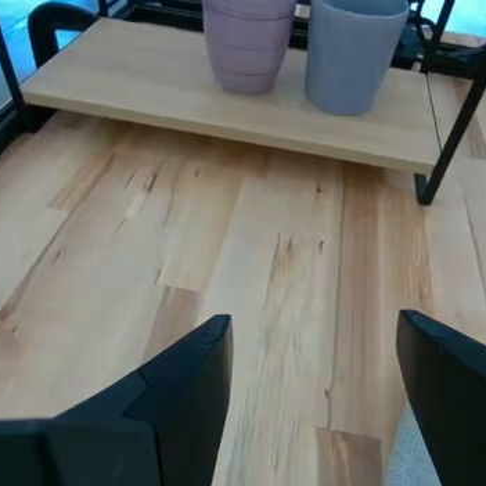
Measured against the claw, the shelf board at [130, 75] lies left.
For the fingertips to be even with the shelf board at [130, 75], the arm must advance 39 cm.
